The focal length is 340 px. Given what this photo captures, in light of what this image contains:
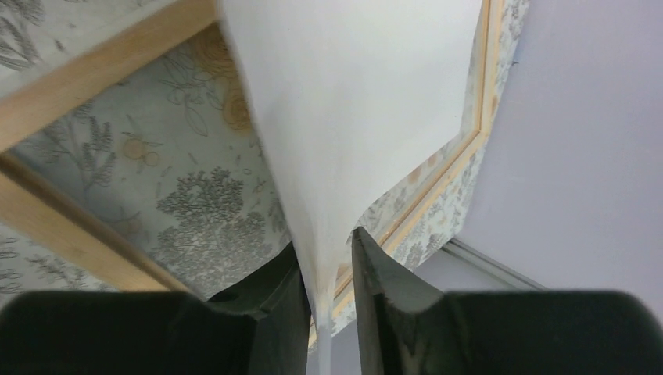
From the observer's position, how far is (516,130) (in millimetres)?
541

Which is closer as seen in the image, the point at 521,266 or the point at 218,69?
the point at 218,69

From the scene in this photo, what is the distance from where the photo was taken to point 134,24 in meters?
0.142

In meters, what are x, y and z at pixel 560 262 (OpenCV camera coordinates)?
(0.381, 0.120, 0.566)

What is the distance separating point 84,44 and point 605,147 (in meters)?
0.581

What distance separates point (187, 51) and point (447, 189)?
1.440ft

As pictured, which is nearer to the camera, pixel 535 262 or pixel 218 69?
pixel 218 69

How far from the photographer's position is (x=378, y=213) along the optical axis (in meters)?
0.399

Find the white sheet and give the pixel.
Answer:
(352, 101)

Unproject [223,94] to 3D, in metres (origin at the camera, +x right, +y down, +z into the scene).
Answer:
(-0.066, -0.058, 0.202)

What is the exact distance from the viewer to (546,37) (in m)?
0.470

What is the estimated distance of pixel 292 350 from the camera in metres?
0.094

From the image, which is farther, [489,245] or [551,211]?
[489,245]

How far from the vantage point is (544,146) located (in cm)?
52.0

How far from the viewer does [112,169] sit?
17.5cm

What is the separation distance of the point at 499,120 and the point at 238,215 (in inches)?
18.83

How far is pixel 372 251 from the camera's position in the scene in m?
0.106

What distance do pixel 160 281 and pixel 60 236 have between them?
0.064 metres
